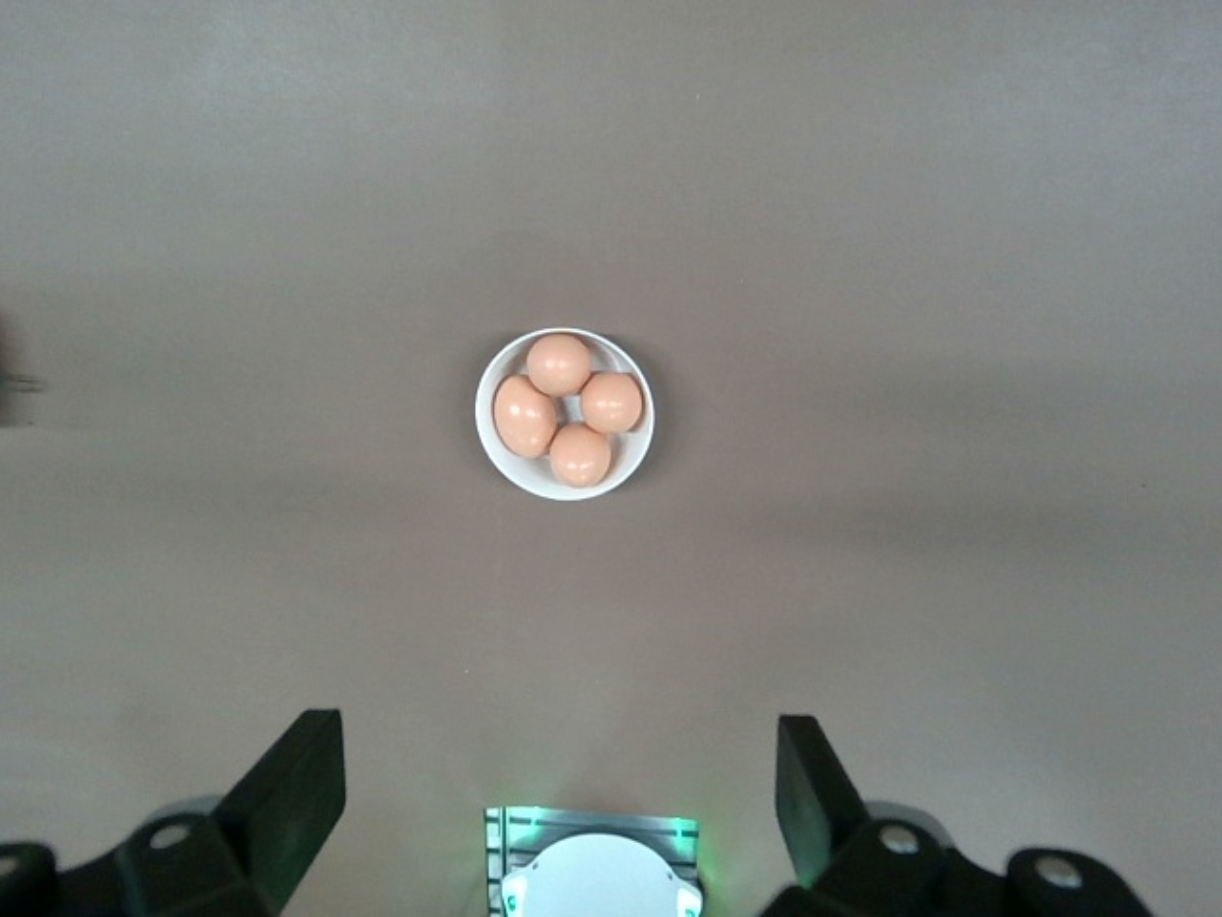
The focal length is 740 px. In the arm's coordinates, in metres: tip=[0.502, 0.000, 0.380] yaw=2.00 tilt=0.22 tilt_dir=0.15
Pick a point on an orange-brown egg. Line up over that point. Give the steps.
Orange-brown egg: pixel (579, 457)
Spot straight below the gripper: (624, 385)
Gap right in the image ≈ -0.030 m
Gap up in the image ≈ -0.047 m
Image right, in the arm's axes = (cos(yaw), sin(yaw)) = (cos(2.00), sin(2.00)) = (-0.416, 0.909)
Image up, in the arm's axes = (-sin(yaw), cos(yaw)) = (-0.909, -0.416)
Move = gap right × image right + gap up × image up = -0.030 × (-0.416, 0.909) + (-0.047) × (-0.909, -0.416) = (0.055, -0.008) m
New position = tip + move = (0.502, 0.000) + (0.055, -0.008) = (0.557, -0.008) m
Length of the move = √(0.055² + (-0.008)²) = 0.056 m
Already lined up (within 0.02 m)? 0.056 ≥ 0.02, so no
